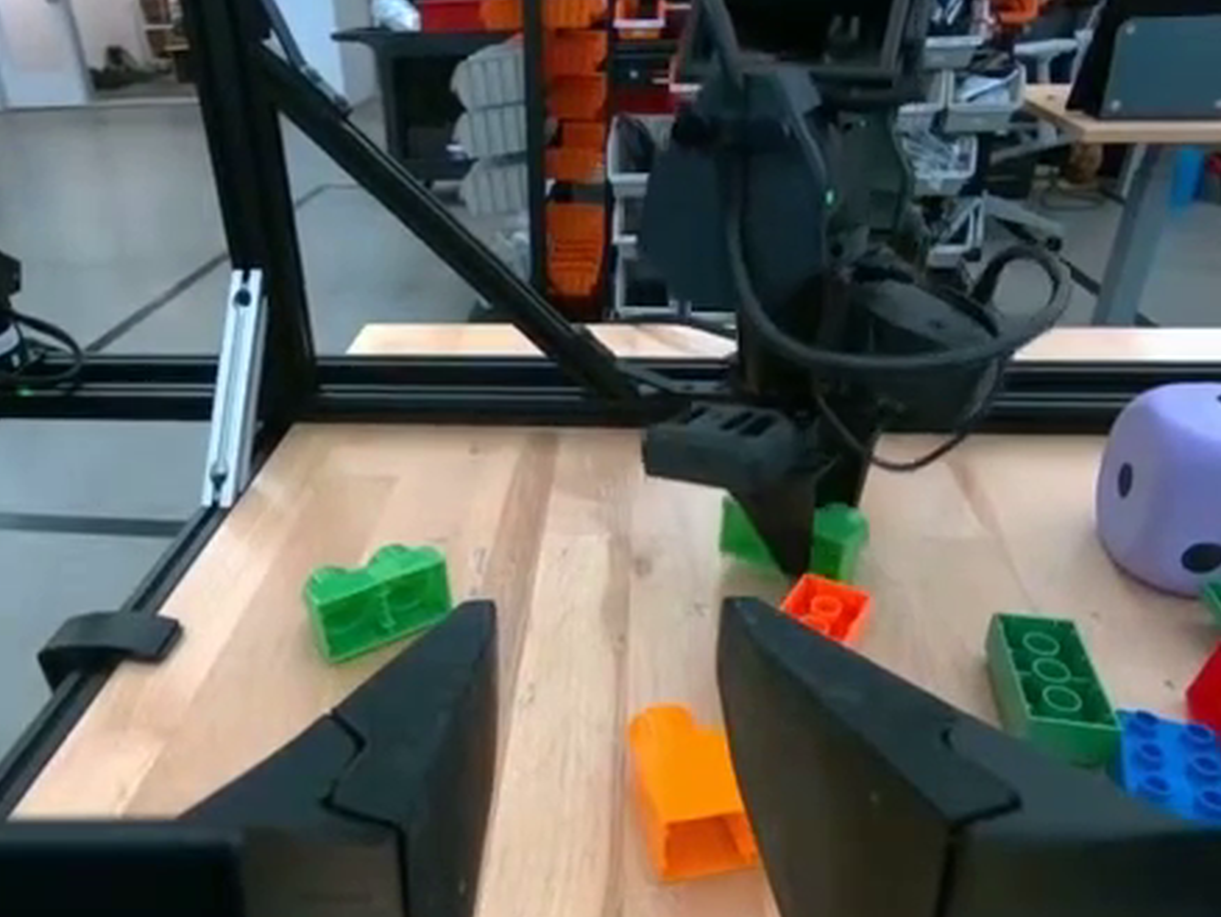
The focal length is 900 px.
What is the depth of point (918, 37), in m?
0.317
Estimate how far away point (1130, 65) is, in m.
1.804
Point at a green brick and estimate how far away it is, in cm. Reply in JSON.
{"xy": [1055, 706], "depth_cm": 33.9}
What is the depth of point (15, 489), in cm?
224.3
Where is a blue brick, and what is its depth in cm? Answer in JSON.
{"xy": [1172, 770], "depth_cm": 30.9}
